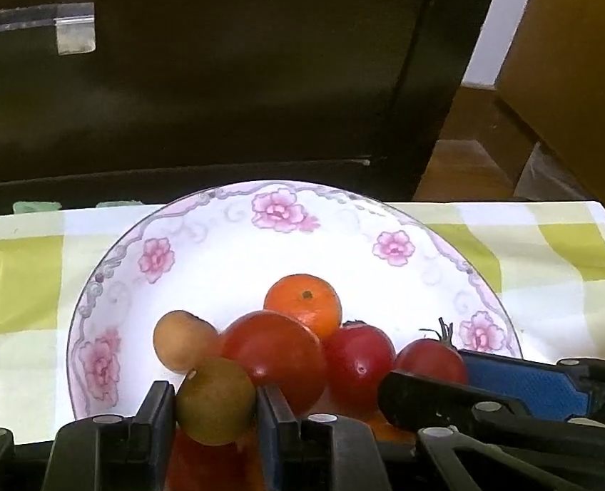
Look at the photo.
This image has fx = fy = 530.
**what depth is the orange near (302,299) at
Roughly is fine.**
21 centimetres

